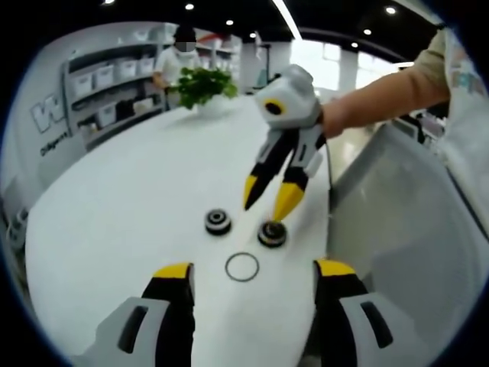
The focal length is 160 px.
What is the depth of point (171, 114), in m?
0.988
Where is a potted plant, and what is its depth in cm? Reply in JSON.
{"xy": [202, 88], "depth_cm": 65.9}
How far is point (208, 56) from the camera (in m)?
2.514
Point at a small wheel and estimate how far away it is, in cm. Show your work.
Pixel: (218, 221)
Edge pixels: (205, 222), (231, 222)
Size in pixels = 231 − 205 = 26 px
Real size ≈ 4.0 cm
Distance = focal length × real size ÷ size in pixels = 160 × 4.0 ÷ 26 = 24.6 cm
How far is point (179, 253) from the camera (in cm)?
21.0
